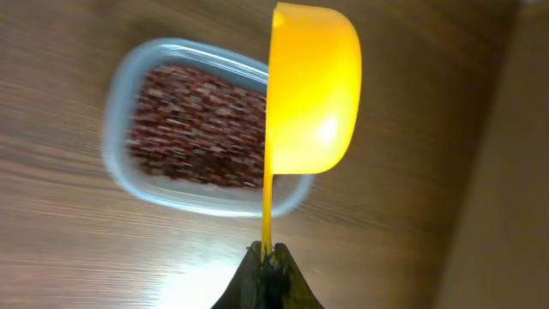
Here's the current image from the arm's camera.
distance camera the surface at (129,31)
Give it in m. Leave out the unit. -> 0.238
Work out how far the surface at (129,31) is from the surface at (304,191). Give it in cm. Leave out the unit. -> 20.5
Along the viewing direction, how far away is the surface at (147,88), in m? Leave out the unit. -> 0.201
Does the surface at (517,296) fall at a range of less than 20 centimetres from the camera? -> no
